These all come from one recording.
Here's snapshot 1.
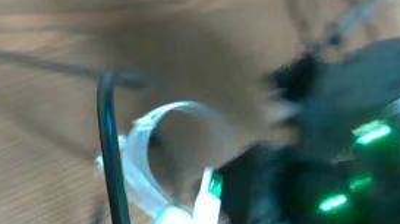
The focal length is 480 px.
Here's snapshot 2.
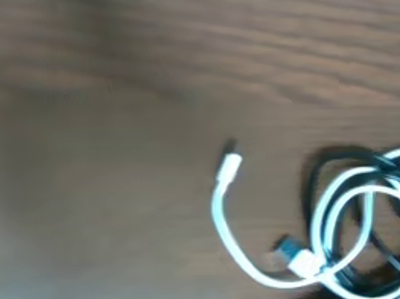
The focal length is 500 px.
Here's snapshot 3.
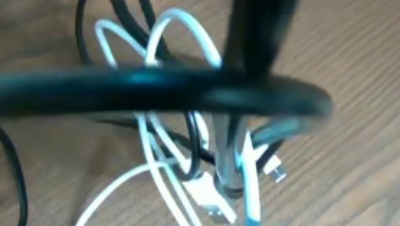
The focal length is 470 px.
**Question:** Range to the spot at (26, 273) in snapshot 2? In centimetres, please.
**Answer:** In camera coordinates, the spot at (26, 273) in snapshot 2 has a depth of 26.6 centimeters.

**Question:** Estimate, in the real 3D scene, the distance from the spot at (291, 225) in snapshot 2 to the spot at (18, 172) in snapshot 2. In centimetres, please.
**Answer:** As the crow flies, the spot at (291, 225) in snapshot 2 to the spot at (18, 172) in snapshot 2 is 17.0 centimeters.

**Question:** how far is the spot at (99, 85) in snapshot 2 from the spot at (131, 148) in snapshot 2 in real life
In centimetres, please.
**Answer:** The distance of the spot at (131, 148) in snapshot 2 from the spot at (99, 85) in snapshot 2 is about 4.3 centimeters.

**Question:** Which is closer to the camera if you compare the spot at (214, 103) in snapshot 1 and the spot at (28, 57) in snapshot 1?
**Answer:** When the spot at (214, 103) in snapshot 1 and the spot at (28, 57) in snapshot 1 are compared by distance to the camera, the closer is the spot at (28, 57) in snapshot 1.

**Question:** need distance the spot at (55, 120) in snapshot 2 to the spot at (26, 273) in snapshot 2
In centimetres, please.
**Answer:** From the spot at (55, 120) in snapshot 2 to the spot at (26, 273) in snapshot 2 it is 9.1 centimeters.

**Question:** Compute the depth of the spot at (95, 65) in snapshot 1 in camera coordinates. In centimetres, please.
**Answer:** The spot at (95, 65) in snapshot 1 has a depth from the camera of 39.7 centimeters.

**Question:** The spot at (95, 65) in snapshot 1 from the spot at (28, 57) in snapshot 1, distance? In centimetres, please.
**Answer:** distance from the spot at (95, 65) in snapshot 1 to the spot at (28, 57) in snapshot 1 is roughly 6.2 centimeters

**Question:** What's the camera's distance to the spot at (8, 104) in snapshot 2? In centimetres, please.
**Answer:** Measured from the camera, the spot at (8, 104) in snapshot 2 is 28.5 centimeters away.

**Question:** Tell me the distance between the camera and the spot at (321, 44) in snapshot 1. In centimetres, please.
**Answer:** From the lens, the spot at (321, 44) in snapshot 1 is about 68.4 centimeters away.

